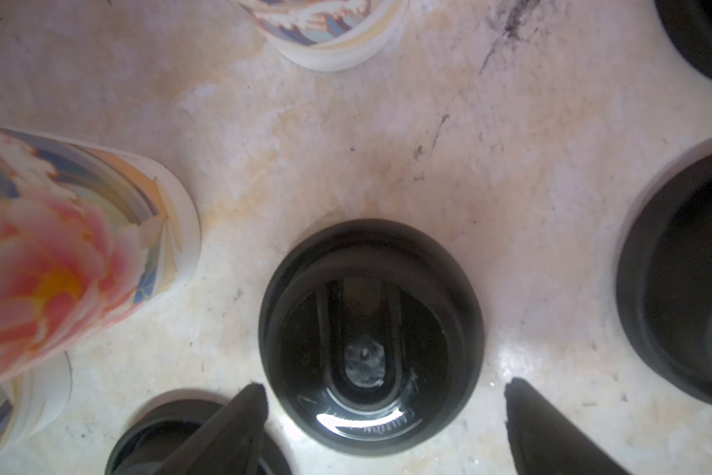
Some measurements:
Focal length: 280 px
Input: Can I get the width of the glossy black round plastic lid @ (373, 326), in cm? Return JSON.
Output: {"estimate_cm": 8.4}
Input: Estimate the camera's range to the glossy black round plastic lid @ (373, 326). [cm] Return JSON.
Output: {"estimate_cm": 10.4}
